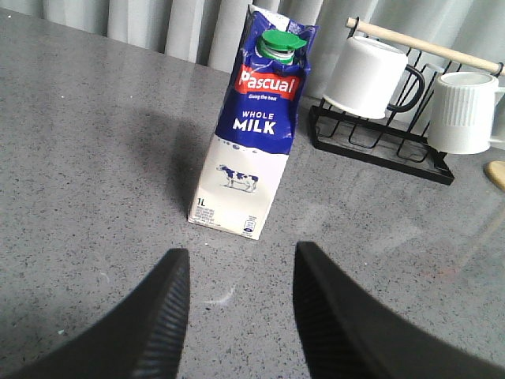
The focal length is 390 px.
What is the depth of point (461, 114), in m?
0.52
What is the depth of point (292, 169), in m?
0.51
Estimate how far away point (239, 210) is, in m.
0.37
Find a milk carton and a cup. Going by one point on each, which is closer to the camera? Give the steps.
Milk carton: at (251, 141), depth ≈ 31.8 cm
Cup: at (460, 129), depth ≈ 53.1 cm
Depths: 31.8 < 53.1
Closer to the camera: milk carton
